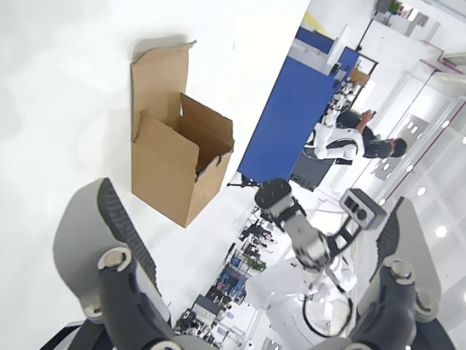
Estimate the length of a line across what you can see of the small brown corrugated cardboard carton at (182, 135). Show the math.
Actual span: about 19.4 cm
Opposite edges: (182, 45), (182, 226)
Span in the image = 226 - 45 = 181 px
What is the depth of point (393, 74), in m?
5.760
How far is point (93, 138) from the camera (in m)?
0.214
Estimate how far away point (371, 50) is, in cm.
568.7
